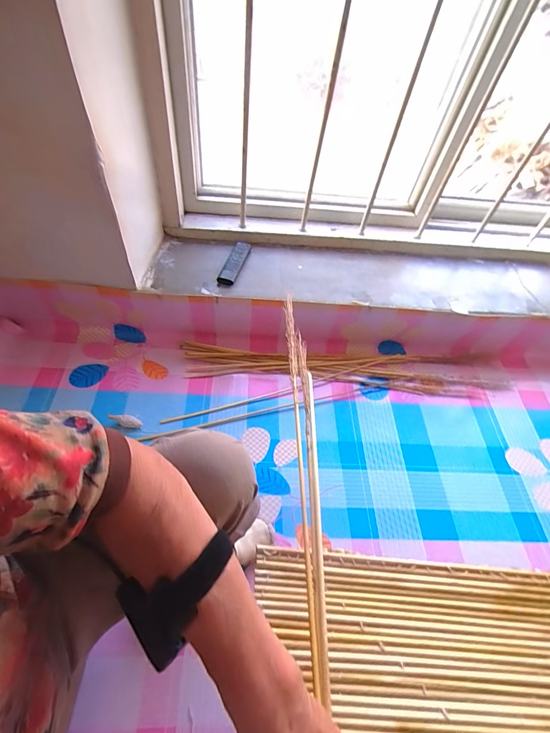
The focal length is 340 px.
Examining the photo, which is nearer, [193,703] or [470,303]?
[193,703]

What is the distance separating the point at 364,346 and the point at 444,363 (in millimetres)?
220

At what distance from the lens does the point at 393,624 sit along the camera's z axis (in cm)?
37.8

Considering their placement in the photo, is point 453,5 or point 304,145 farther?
point 304,145

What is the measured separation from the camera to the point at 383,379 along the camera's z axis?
0.899 m

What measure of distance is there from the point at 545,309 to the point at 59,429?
1.070 metres

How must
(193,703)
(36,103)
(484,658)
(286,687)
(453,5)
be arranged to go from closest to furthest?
(286,687) → (484,658) → (193,703) → (36,103) → (453,5)

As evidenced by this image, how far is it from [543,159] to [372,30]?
2.099 meters

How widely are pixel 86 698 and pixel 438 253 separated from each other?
1216 millimetres

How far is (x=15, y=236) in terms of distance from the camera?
29.41 inches

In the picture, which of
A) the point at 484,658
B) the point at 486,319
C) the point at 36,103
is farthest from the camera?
the point at 486,319

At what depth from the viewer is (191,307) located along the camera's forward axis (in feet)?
2.821

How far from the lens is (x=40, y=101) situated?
554 mm

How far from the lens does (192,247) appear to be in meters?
0.958

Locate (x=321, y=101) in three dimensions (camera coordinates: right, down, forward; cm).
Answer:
(10.1, -58.2, 77.9)

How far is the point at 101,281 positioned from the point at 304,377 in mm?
596

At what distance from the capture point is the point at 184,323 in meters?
0.903

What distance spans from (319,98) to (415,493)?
905 millimetres

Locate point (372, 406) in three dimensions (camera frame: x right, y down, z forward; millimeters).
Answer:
(242, 100, 855)

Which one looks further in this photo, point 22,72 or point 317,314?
point 317,314

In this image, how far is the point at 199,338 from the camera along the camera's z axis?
93.8 cm

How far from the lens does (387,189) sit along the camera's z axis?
959 millimetres

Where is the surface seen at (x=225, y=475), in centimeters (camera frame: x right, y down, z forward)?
(-4.5, 10.0, 30.9)
